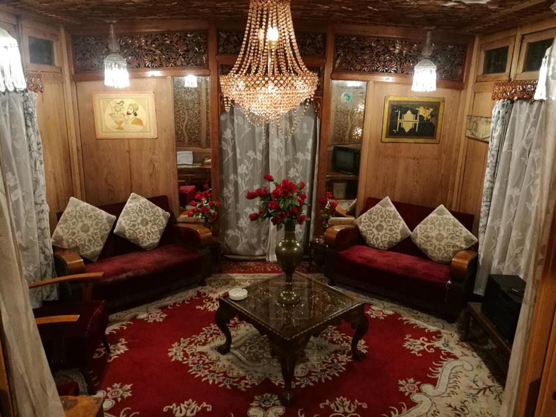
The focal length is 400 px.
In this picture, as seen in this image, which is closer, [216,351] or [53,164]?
[216,351]

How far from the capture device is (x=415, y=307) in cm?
369

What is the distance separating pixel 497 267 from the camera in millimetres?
3391

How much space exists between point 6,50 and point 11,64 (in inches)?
4.1

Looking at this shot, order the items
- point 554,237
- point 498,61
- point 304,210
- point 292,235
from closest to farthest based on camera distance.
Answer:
1. point 554,237
2. point 292,235
3. point 498,61
4. point 304,210

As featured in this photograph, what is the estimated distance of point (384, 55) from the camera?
417cm

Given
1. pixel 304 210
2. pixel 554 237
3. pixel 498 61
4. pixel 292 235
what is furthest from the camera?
pixel 304 210

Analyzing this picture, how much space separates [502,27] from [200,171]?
3579 millimetres

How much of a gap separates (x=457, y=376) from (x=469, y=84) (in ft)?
9.66

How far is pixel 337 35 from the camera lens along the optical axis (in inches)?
161

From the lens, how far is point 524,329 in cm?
122

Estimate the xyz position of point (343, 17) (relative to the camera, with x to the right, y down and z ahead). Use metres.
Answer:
(0.62, -1.80, 3.77)

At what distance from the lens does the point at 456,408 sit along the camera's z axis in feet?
8.20

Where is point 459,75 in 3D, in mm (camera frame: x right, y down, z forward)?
(1927, -1409, 4234)

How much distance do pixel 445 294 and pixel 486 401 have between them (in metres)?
1.02

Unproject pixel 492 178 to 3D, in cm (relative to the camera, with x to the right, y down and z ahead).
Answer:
(187, -26, 349)

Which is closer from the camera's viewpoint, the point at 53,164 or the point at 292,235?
the point at 292,235

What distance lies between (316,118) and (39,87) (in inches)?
104

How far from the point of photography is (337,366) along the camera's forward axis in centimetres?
288

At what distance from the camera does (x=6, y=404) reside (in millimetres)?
1045

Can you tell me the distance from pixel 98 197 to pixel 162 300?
147 centimetres

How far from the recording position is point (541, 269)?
1155mm

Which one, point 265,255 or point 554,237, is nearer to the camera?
point 554,237
